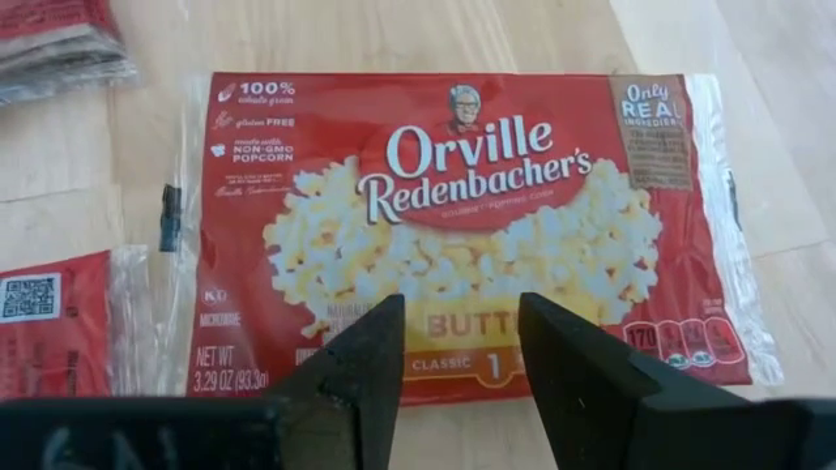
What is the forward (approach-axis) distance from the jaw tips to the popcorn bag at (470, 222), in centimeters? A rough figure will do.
2

